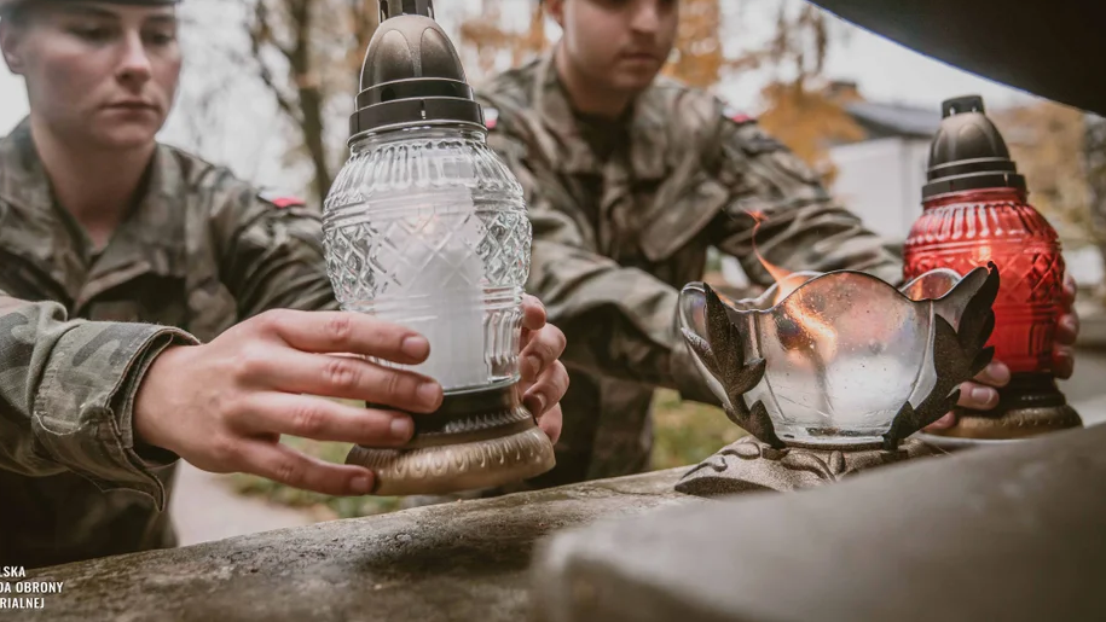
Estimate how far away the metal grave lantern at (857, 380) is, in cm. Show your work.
Endpoints: (678, 325), (996, 298)
True size ~ 36.6 cm
Size in the image = sqrt((996 - 678)**2 + (325 - 298)**2) = 319 px
Focal length ~ 840 px
Depth = focal length * true size / size in the image = 840 * 36.6 / 319 = 96.4 cm
